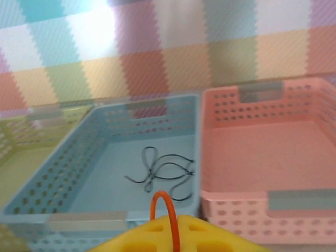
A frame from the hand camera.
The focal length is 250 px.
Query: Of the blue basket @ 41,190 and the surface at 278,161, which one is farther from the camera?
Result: the surface at 278,161
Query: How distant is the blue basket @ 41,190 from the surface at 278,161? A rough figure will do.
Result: about 34cm
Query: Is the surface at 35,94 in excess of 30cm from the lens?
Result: yes
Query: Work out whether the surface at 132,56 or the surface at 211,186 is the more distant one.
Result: the surface at 132,56
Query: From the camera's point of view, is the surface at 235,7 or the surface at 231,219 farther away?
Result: the surface at 235,7
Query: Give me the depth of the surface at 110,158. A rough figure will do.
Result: about 47cm
